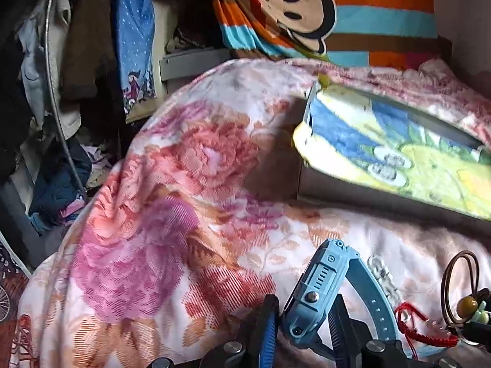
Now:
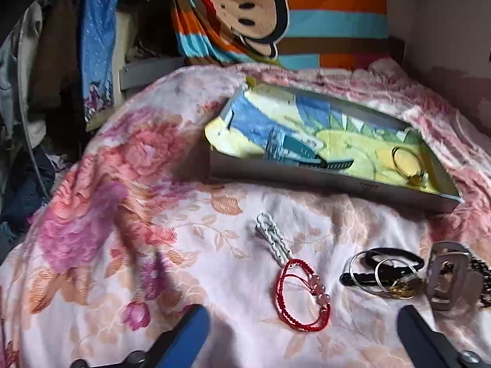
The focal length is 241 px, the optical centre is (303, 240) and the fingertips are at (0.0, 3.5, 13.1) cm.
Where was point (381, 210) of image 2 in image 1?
[475, 247]
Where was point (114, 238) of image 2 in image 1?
[188, 287]
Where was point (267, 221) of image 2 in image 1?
[378, 267]
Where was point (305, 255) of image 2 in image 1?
[419, 308]
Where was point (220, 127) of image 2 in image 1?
[305, 134]
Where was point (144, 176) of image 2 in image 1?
[209, 189]
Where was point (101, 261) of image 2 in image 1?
[173, 320]
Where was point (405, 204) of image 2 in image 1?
out of view
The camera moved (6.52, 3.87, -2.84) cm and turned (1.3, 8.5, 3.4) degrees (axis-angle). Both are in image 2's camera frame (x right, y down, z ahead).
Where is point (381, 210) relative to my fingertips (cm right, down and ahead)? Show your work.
In image 1: (475, 247)
Lens distortion: too large to triangulate
Depth by eye ~ 27.2 cm
Right of the camera ~ 9.2 cm
Down from the camera ~ -3.5 cm
Offset = (right, down, depth) - fingertips = (9.2, -3.5, 27.2) - (0.0, 3.5, 13.1) = (9.2, -7.0, 14.1) cm
Would closing now pinch that exact spot? no
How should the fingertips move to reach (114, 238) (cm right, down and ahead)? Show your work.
In image 1: (188, 287)
Lens distortion: large, but it has little effect on this depth
With the camera's turn undone = (188, 287) rotated by (-1.3, -8.5, -3.4) degrees = (143, 306)
Parallax in y = 306 - 238 = 68 px
Pixels from centre = 306 - 240 = 66 px
Depth = (focal length * move down - pixels from centre * move ahead) / parallax = (241 * 3.87 - 66 * (-2.84)) / 68 = (932.67 - (-187.44)) / 68 = 1120.11 / 68 = 16.5 cm
Right of the camera ~ -16.7 cm
Down from the camera ~ -0.2 cm
Offset = (right, down, depth) - fingertips = (-16.7, -0.2, 16.5) - (0.0, 3.5, 13.1) = (-16.7, -3.7, 3.4) cm
Would closing now pinch that exact spot? no
